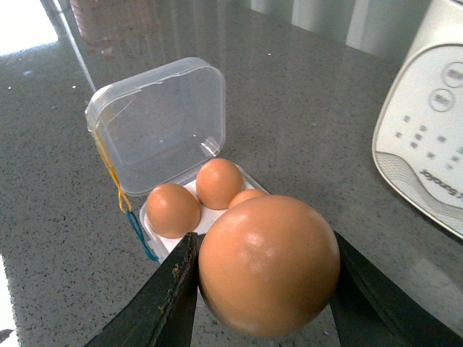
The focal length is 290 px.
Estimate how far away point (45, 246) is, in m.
0.264
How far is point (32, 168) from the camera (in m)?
0.340
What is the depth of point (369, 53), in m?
0.509
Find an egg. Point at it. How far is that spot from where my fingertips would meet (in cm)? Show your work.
Where the fingertips would meet: at (254, 241), depth ~ 10.0 cm
Egg: at (269, 263), depth ~ 7.4 cm
Forward = object depth - fingertip depth = 7.4 - 10.0 = -2.6 cm
Right of the fingertips ~ 0.2 cm
Down from the fingertips ~ 0.0 cm
Total distance = sqrt(forward**2 + right**2 + down**2) = sqrt((-2.6)**2 + 0.2**2 + 0.0**2) = 2.6 cm
